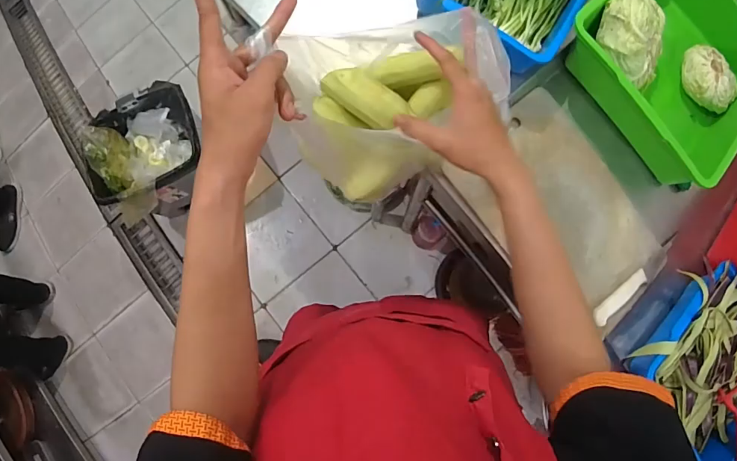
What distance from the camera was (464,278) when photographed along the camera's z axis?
133.1 cm

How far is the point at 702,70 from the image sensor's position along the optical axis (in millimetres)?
605

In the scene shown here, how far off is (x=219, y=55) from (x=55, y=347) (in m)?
1.640

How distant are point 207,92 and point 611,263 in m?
0.606

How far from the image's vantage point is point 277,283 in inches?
59.60

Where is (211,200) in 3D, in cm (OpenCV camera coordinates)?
(-11.7, -2.2, 32.8)

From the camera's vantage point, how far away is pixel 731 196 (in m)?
0.657

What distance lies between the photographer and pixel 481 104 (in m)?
0.439

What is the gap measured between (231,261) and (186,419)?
14.1 centimetres

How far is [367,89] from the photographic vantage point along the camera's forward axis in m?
0.519

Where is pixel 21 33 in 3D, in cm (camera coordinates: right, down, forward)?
(-173.0, -99.7, 167.3)

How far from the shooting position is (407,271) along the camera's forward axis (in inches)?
57.71

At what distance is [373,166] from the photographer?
0.524 metres

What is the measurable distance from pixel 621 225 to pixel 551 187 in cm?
14.0

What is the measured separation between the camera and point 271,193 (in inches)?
60.60

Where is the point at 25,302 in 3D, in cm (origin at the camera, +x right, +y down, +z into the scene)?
(-135.3, 31.1, 144.5)
